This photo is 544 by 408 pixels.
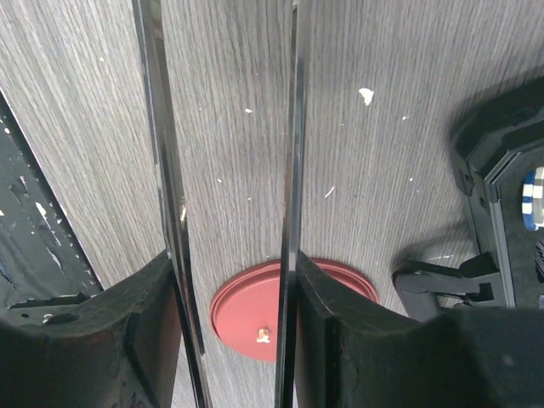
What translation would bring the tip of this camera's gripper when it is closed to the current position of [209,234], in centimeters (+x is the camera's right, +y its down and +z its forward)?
(-2.9, 0.1, 10.8)

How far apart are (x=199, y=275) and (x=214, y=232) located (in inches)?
1.94

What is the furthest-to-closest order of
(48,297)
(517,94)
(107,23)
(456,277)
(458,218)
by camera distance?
(48,297), (458,218), (456,277), (517,94), (107,23)

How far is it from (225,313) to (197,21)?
0.220 m

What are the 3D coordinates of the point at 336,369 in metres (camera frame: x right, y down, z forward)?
(0.011, 0.029, 0.065)

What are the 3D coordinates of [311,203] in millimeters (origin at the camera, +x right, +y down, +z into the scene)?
(25, 0, 246)

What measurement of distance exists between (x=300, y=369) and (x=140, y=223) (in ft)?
0.577

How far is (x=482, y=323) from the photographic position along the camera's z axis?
3.6 centimetres

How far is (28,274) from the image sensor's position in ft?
0.873

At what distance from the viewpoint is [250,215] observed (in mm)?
248

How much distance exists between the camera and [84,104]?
0.619ft

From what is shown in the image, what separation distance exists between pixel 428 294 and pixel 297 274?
203mm

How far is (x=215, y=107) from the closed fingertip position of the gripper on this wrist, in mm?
88

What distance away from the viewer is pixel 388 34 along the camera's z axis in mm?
181

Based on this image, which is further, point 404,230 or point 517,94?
point 404,230

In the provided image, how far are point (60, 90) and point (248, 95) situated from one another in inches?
3.87

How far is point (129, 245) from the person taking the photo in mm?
257

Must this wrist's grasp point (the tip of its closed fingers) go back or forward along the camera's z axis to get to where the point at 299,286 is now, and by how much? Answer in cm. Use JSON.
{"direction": "back", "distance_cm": 4.6}

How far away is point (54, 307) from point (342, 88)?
27.4 centimetres

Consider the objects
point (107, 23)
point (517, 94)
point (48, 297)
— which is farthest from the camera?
point (48, 297)

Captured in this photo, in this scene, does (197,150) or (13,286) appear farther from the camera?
(13,286)

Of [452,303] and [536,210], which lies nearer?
[536,210]

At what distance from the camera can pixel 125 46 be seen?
0.565 ft

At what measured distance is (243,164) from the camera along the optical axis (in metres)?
0.222

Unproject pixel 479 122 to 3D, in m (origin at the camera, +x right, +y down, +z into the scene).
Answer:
(0.102, -0.040, 0.191)

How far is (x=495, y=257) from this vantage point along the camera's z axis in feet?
0.719

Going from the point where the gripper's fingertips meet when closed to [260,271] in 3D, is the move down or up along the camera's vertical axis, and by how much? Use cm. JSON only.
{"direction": "down", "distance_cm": 3.2}
